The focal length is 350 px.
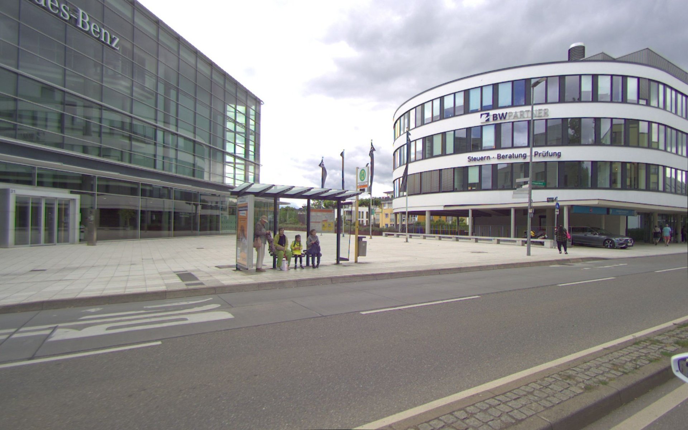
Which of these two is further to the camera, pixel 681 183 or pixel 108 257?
pixel 681 183

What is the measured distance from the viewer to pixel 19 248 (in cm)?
1583

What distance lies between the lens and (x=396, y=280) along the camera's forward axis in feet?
31.5

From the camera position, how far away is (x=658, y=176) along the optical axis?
3290cm

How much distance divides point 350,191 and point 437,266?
3775 millimetres

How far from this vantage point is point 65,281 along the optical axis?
8.44m

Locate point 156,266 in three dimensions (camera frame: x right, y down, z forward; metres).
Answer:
(-6.37, 1.58, 11.80)

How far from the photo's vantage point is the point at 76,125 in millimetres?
48756

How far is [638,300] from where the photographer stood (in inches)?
269

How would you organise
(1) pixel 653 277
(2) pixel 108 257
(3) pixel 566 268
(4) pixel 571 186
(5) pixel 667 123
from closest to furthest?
1. (1) pixel 653 277
2. (3) pixel 566 268
3. (2) pixel 108 257
4. (4) pixel 571 186
5. (5) pixel 667 123

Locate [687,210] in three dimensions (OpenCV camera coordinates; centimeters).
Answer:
(3537, -69, 3657)

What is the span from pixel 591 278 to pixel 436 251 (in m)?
8.51

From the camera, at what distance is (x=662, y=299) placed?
6.89 meters

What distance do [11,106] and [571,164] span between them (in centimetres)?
6500

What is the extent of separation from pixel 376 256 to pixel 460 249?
6390 mm

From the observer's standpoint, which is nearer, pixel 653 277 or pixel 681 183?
pixel 653 277

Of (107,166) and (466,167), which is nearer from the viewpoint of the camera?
(107,166)

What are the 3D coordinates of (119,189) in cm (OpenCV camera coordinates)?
(-3087, -368, 4799)

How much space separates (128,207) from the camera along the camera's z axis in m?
53.5

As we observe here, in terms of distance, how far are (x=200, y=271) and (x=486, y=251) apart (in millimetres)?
13849

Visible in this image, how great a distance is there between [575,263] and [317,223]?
1019 centimetres

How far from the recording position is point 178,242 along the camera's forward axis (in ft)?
71.2

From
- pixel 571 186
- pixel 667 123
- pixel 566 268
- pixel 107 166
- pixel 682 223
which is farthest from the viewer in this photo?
pixel 682 223
